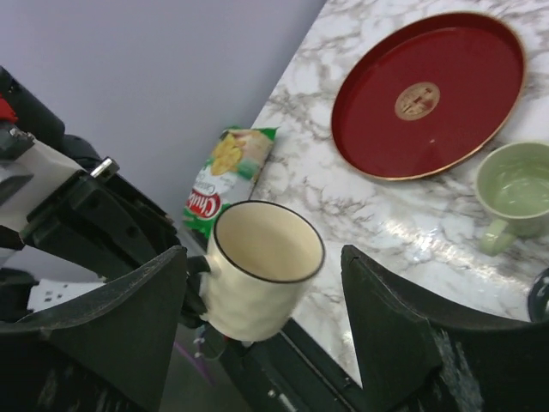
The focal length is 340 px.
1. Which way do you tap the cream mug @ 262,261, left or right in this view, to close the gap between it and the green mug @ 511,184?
right
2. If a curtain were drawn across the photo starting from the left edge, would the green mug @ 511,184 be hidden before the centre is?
no
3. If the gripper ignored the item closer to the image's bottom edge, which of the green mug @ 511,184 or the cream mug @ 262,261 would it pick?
the green mug
